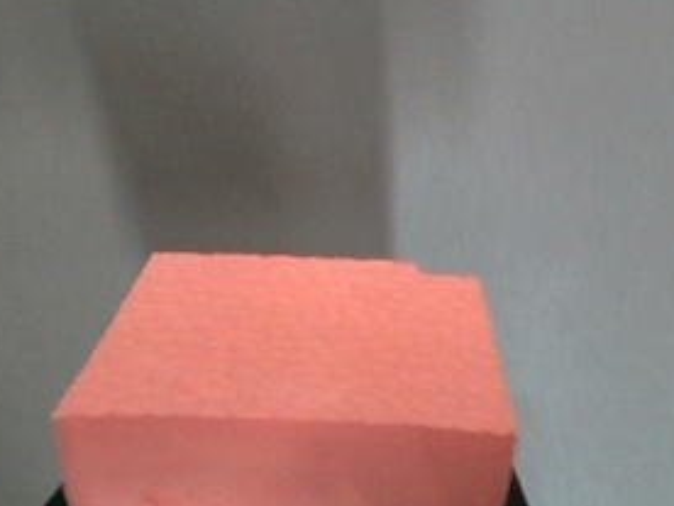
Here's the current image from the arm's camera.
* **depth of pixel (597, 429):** 263 millimetres
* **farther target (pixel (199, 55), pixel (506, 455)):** pixel (199, 55)
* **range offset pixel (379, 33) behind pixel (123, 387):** 103 millimetres
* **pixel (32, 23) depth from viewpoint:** 228 millimetres
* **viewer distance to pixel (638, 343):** 254 millimetres
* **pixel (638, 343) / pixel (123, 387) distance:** 168 millimetres
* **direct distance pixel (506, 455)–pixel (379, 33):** 134 millimetres
